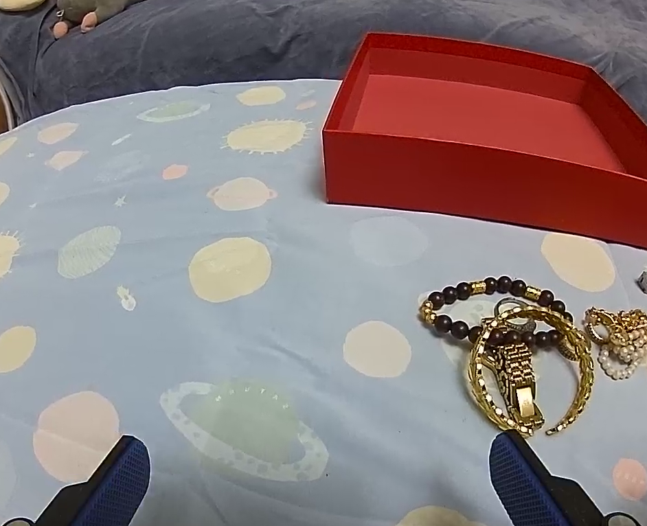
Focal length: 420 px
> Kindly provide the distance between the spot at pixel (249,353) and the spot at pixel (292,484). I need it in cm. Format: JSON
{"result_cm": 6.3}
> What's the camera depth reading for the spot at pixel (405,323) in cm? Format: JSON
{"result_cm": 19.1}
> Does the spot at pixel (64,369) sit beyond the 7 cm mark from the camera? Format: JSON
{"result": true}
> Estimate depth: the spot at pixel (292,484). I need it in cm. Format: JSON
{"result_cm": 13.9}
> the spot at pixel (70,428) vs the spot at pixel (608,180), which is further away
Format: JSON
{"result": "spot at pixel (608,180)"}
